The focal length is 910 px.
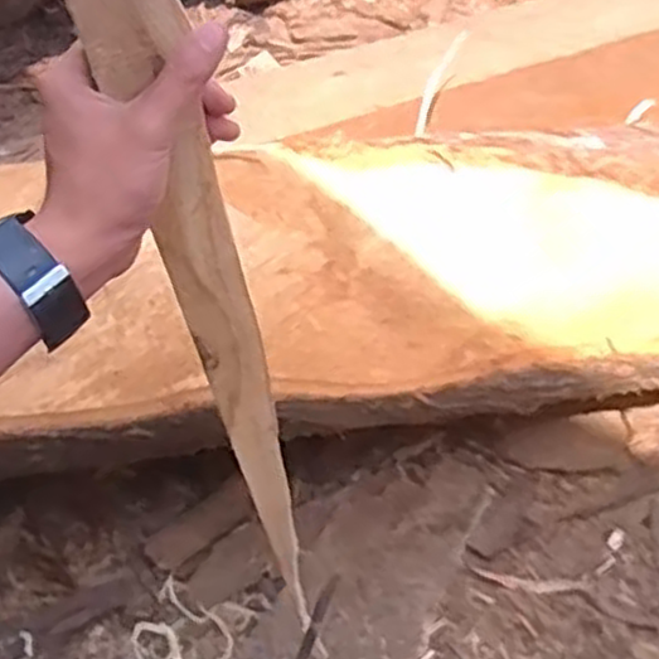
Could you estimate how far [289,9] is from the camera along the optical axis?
156.2 cm

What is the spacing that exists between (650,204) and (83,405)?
59.2 centimetres

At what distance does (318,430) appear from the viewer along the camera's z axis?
0.904 meters

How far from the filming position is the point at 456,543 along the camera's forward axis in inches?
41.24

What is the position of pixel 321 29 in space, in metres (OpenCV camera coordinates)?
(-0.013, -0.525, 1.555)

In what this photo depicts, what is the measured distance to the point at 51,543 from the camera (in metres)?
1.009

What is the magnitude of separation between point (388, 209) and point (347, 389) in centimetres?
17.7

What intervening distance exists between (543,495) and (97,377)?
532mm

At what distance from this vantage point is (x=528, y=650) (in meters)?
0.996

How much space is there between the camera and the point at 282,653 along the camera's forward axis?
3.163 feet

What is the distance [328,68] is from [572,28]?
352 millimetres

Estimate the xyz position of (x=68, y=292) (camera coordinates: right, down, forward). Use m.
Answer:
(-0.118, -0.016, 0.402)

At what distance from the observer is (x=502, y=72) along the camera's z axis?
1.263 meters

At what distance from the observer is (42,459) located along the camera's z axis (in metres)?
0.821

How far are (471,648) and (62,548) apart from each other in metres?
0.430

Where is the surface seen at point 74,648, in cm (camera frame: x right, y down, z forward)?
(-25.8, 31.3, 93.9)

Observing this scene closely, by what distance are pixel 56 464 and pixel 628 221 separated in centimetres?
60.0

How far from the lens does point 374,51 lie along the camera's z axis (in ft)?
4.415
